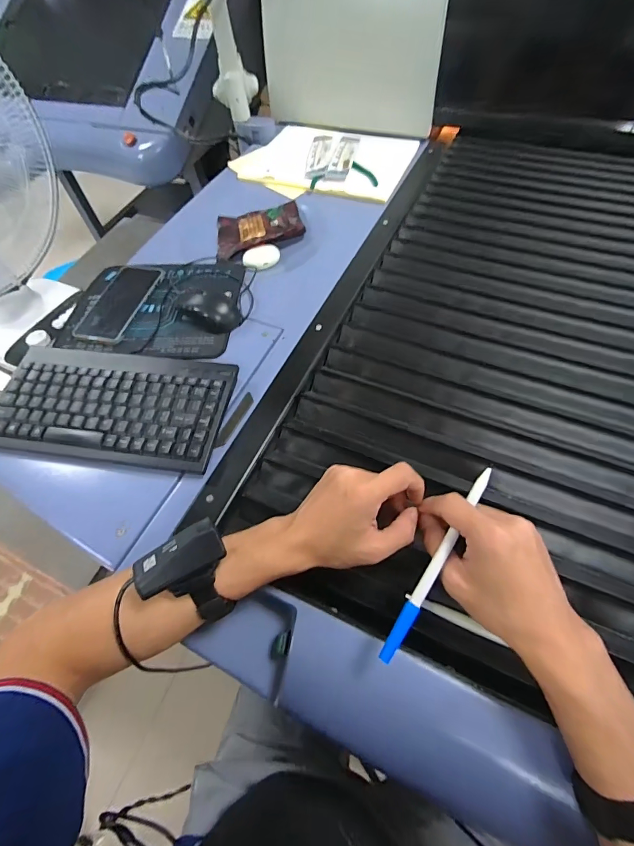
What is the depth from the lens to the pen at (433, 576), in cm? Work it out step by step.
Edge pixels: (487, 468), (382, 663)
Physical size parallel to the image plane ≈ 17.4 cm
Size in the image = √((487 - 382)² + (663 - 468)²) = 221 px
Focal length ≈ 390 px
Depth = focal length × physical size / size in the image = 390 × 17.4 / 221 = 30.7 cm
